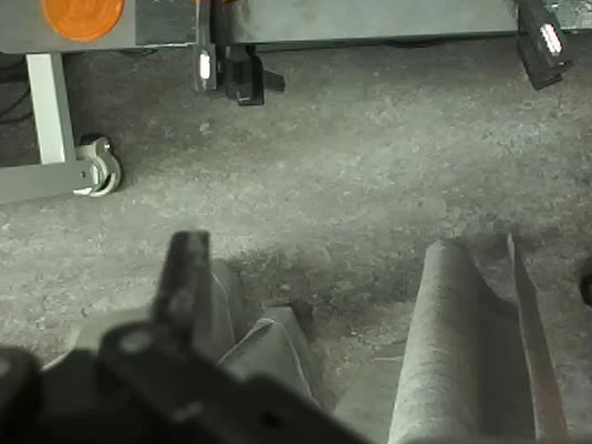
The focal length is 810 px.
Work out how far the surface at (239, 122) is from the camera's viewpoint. 130.5 cm
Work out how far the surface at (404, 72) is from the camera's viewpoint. 123.7 cm
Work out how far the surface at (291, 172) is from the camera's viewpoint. 129.4 cm
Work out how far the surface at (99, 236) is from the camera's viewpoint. 138.3 cm
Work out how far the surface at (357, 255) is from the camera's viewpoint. 128.6 cm
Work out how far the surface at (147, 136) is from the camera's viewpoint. 134.3 cm
